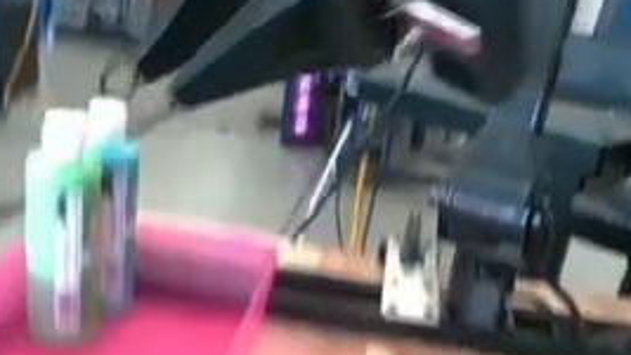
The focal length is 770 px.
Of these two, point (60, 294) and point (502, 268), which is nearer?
point (60, 294)

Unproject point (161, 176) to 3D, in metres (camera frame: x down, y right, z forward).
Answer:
(0.004, -0.692, 3.532)

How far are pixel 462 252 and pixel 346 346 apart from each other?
0.404ft

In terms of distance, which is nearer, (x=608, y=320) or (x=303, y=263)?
(x=608, y=320)

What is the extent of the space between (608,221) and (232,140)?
3478 mm

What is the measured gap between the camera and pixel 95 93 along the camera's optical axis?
474.3 cm

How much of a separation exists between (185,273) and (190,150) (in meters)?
3.387

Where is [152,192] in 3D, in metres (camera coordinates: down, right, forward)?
(0.074, -0.691, 3.313)

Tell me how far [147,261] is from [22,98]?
4097 mm

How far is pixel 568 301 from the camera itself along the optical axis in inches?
27.30

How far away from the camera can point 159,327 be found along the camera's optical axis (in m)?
0.601

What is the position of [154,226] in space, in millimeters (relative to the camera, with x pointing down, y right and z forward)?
(42, -133, 643)

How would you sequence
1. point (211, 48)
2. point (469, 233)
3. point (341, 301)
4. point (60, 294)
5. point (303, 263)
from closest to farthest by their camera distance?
point (211, 48)
point (60, 294)
point (469, 233)
point (341, 301)
point (303, 263)

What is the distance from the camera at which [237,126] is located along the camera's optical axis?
4477mm

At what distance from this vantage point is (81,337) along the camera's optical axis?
0.559 meters

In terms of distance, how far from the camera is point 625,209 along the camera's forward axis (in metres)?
0.859

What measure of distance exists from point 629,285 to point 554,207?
0.580 feet

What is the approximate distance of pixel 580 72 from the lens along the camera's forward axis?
3.611 feet

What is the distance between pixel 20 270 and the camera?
22.68 inches

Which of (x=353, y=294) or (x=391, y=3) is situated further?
(x=353, y=294)

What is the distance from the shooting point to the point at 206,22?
0.305 m

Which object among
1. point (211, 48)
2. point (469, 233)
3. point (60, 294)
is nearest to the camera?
point (211, 48)

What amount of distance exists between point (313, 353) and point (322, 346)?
0.053 ft
